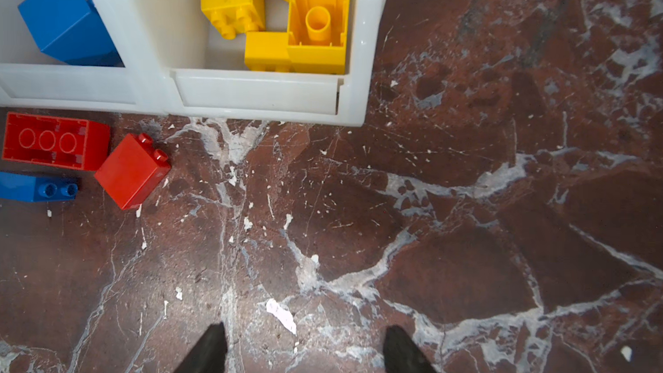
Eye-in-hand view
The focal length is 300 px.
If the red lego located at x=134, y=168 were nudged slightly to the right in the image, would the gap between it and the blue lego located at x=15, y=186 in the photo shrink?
no
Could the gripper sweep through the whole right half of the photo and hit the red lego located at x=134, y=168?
no
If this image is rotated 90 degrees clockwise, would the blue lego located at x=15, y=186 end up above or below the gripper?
above
